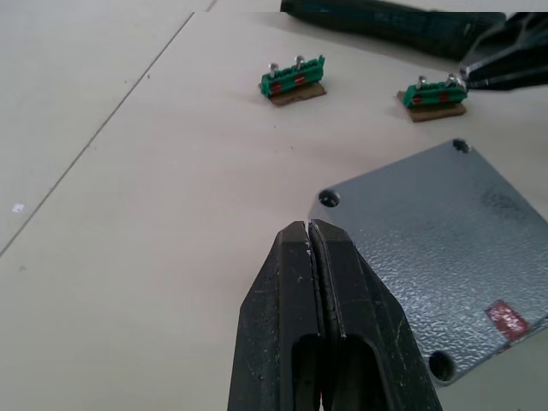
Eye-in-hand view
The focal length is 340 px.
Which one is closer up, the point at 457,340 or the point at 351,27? The nearer one is the point at 457,340.
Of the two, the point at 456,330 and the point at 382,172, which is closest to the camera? The point at 456,330 is the nearer one.
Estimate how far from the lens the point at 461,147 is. It's about 13.7 centimetres away.
